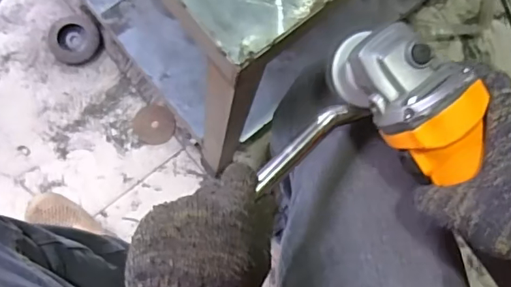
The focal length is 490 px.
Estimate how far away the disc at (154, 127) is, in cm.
92.7
